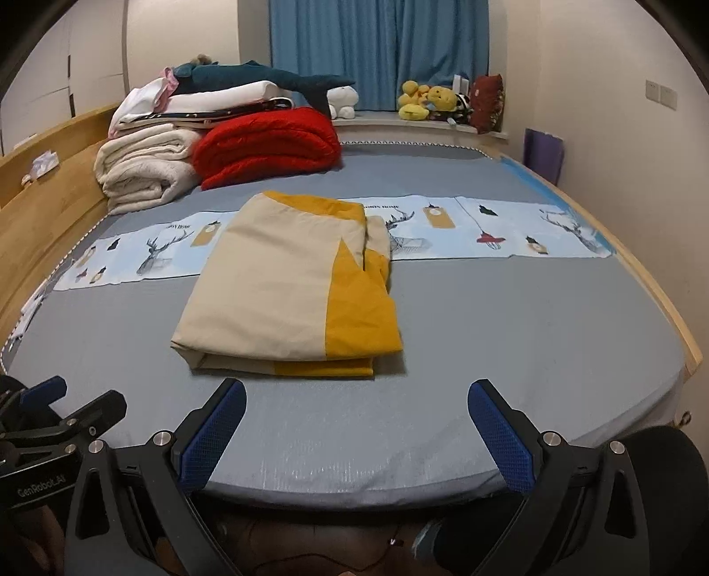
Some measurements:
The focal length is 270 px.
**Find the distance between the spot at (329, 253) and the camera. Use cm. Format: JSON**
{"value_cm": 42.0}

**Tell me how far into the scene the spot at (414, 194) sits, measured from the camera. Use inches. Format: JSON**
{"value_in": 30.1}

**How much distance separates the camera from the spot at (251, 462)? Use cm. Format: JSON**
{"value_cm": 25.2}

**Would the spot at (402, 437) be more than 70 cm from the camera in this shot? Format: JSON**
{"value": false}

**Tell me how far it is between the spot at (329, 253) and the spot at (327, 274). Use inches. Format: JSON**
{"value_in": 2.0}

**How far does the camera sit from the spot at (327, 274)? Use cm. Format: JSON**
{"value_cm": 38.3}

